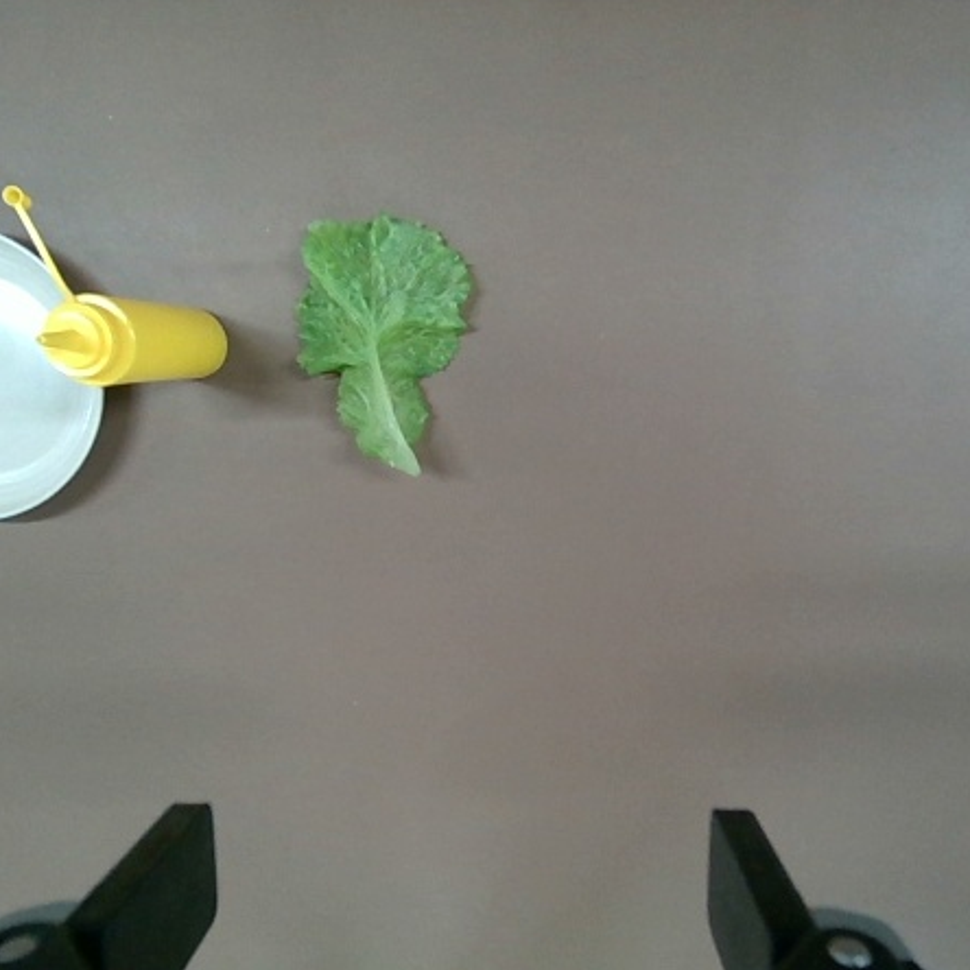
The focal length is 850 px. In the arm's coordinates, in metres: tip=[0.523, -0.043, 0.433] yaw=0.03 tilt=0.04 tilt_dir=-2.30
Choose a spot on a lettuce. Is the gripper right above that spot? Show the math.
Lettuce: pixel (383, 322)
Where the gripper would land: (523, 515)
Gap right in the image ~ -0.088 m
Gap up in the image ~ 0.132 m
Image right, in the arm's axes = (cos(yaw), sin(yaw)) = (cos(0.03), sin(0.03)) = (1.000, 0.030)
Image up, in the arm's axes = (-sin(yaw), cos(yaw)) = (-0.030, 1.000)
Move = gap right * image right + gap up * image up = -0.088 * (1.000, 0.030) + 0.132 * (-0.030, 1.000) = (-0.092, 0.129) m
Target = tip + move = (0.523, -0.043) + (-0.092, 0.129) = (0.431, 0.086) m
Length of the move = sqrt((-0.092)**2 + 0.129**2) = 0.158 m
Lined up (within 0.02 m)? 0.158 >= 0.02, so no
